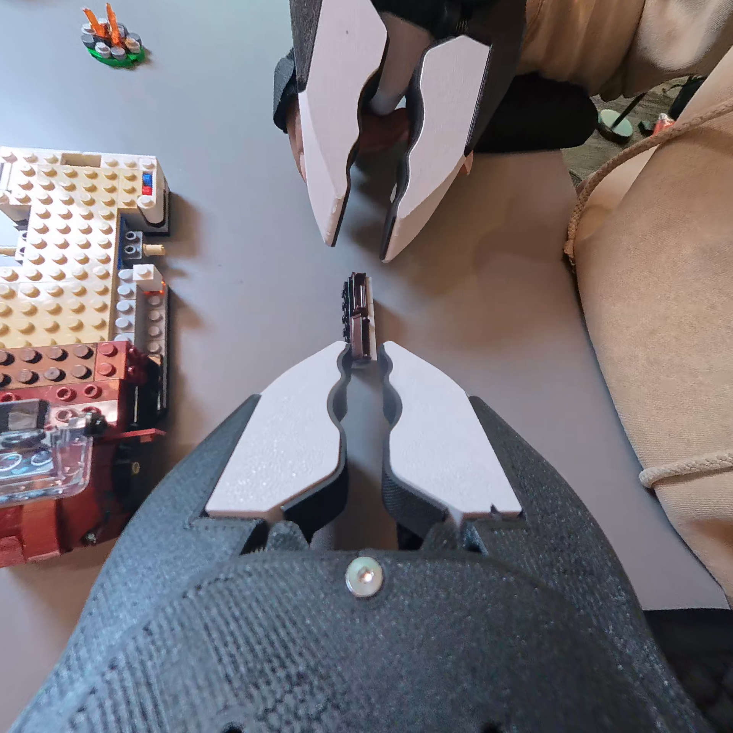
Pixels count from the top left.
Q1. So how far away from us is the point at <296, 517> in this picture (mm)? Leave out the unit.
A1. 67

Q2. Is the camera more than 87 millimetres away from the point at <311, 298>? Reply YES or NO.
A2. YES

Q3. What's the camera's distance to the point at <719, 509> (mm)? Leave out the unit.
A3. 137

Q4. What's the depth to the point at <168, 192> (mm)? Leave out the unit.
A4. 172

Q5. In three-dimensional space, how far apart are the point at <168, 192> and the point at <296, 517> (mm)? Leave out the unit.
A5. 193

